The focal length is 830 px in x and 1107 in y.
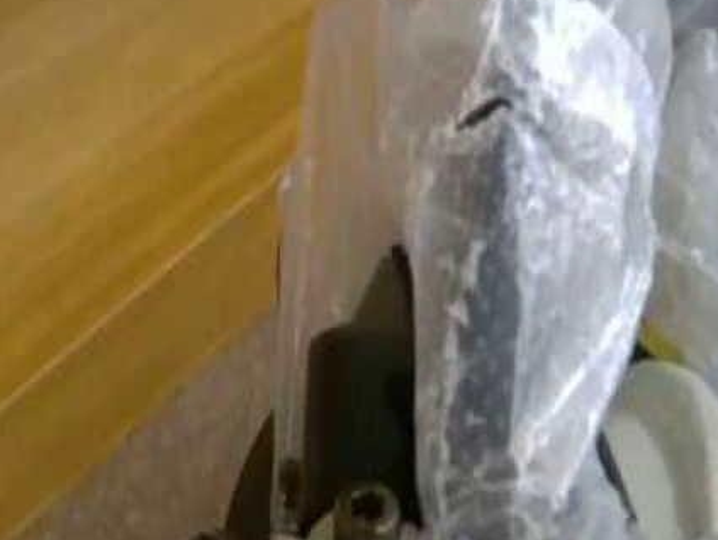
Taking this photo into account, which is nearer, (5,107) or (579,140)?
(579,140)

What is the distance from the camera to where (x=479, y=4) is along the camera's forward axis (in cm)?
11.2

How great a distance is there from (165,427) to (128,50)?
0.159m

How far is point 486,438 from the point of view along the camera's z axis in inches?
3.85

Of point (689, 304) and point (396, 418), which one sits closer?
point (396, 418)

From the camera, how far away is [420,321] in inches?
4.12

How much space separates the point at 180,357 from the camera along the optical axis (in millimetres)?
425

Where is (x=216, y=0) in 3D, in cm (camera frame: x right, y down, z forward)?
(-8.5, -11.9, 49.5)

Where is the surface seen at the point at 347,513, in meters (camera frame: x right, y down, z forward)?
(-0.002, 0.023, 0.104)

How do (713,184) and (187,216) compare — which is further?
(187,216)

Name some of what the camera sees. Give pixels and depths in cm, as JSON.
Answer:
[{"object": "crinkly plastic liner", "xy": [540, 214], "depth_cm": 10.4}]

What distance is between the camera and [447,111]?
0.110 m

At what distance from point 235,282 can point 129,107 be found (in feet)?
0.300

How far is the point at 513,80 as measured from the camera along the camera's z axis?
0.108 metres

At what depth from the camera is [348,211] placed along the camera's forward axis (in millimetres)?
142

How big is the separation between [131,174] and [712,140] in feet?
0.995

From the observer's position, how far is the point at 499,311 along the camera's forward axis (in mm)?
100

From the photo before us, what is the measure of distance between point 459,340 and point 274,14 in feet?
1.371
